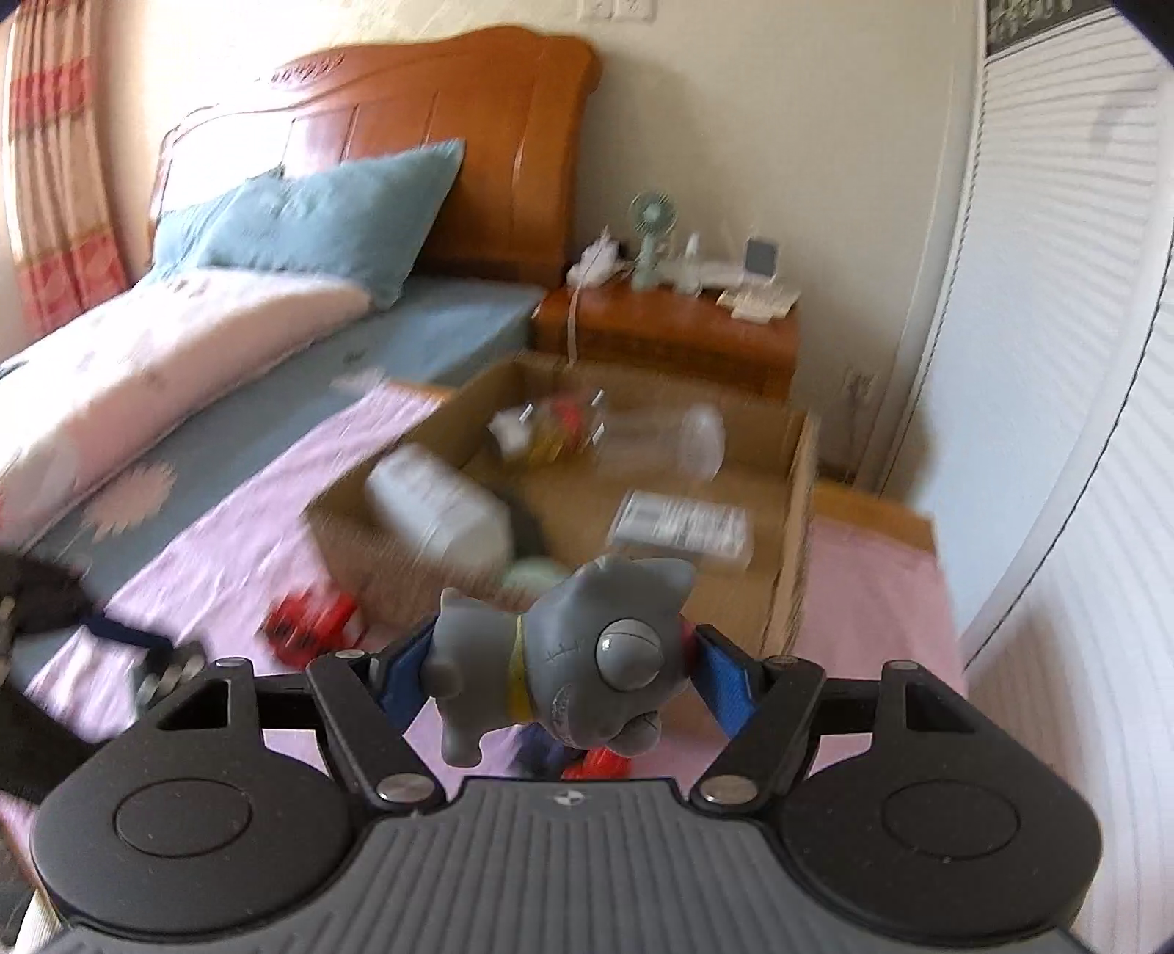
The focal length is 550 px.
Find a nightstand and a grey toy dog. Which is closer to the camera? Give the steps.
Nightstand: at (662, 329), depth ≈ 88.5 cm
Grey toy dog: at (593, 660), depth ≈ 10.7 cm
Depths: 10.7 < 88.5
Closer to the camera: grey toy dog
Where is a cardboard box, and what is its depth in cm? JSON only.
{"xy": [768, 475], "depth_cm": 41.2}
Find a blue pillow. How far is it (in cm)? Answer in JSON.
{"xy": [356, 220], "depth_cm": 93.2}
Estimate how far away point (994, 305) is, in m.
0.663
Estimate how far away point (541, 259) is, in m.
1.069
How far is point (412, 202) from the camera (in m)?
0.974
